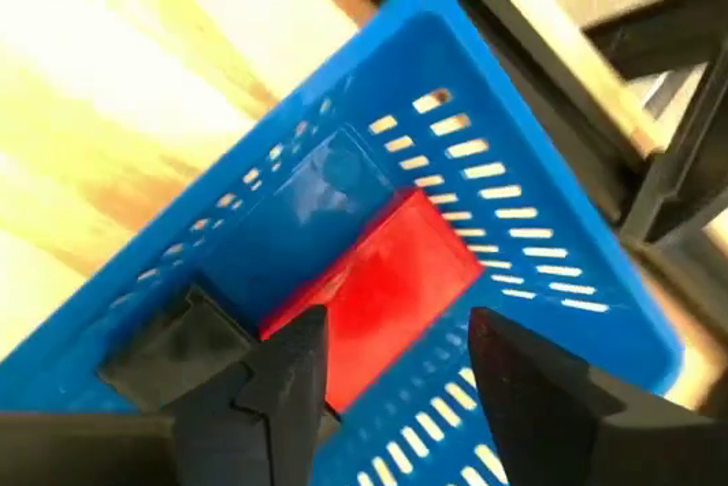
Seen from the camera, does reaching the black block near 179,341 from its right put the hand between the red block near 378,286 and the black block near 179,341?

yes

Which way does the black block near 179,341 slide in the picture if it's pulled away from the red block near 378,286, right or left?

left

